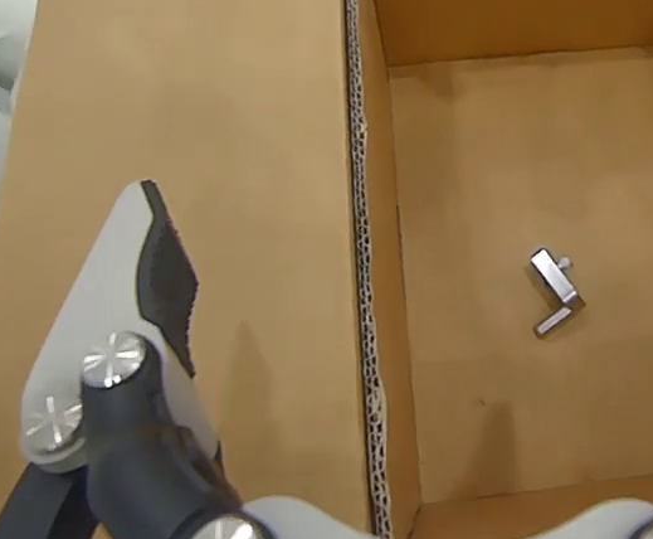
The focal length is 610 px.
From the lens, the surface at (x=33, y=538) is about 3.5 inches away.
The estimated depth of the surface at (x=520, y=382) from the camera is 14.2 inches.
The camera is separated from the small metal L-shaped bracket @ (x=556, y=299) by 14.3 inches.
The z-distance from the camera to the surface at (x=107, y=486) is 3.2 inches.
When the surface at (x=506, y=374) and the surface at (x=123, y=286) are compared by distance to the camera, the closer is the surface at (x=123, y=286).
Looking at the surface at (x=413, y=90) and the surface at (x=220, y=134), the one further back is the surface at (x=413, y=90).
